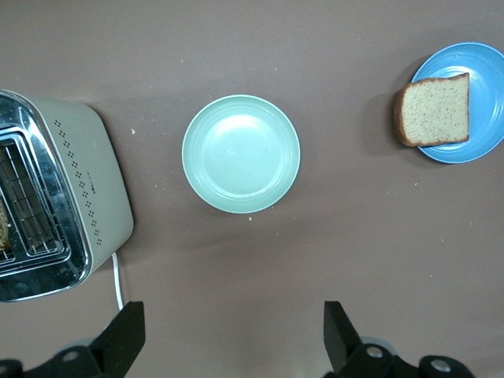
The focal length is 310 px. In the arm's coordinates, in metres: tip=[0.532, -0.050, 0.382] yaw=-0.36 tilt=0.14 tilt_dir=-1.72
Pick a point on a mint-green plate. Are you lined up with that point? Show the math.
Mint-green plate: pixel (240, 153)
Spot straight below the gripper: (242, 179)
Error right in the image ~ -0.001 m
Error up in the image ~ 0.043 m
Image right, in the arm's axes = (cos(yaw), sin(yaw)) = (cos(-0.36), sin(-0.36)) = (0.936, -0.352)
Image up, in the arm's axes = (-sin(yaw), cos(yaw)) = (0.352, 0.936)
Move = error right * image right + error up * image up = -0.001 * (0.936, -0.352) + 0.043 * (0.352, 0.936) = (0.014, 0.041) m
New position = tip + move = (0.532, -0.050) + (0.014, 0.041) = (0.546, -0.009) m
Length of the move = sqrt(0.014**2 + 0.041**2) = 0.043 m
Lined up (within 0.02 m)? 0.043 >= 0.02, so no
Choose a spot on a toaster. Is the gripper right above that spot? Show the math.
Toaster: pixel (87, 181)
Spot straight below the gripper: (242, 179)
Error right in the image ~ -0.203 m
Error up in the image ~ 0.025 m
Image right, in the arm's axes = (cos(yaw), sin(yaw)) = (cos(-0.36), sin(-0.36)) = (0.936, -0.352)
Image up, in the arm's axes = (-sin(yaw), cos(yaw)) = (0.352, 0.936)
Move = error right * image right + error up * image up = -0.203 * (0.936, -0.352) + 0.025 * (0.352, 0.936) = (-0.181, 0.095) m
New position = tip + move = (0.532, -0.050) + (-0.181, 0.095) = (0.351, 0.045) m
Length of the move = sqrt((-0.181)**2 + 0.095**2) = 0.204 m
Lined up (within 0.02 m)? 0.204 >= 0.02, so no
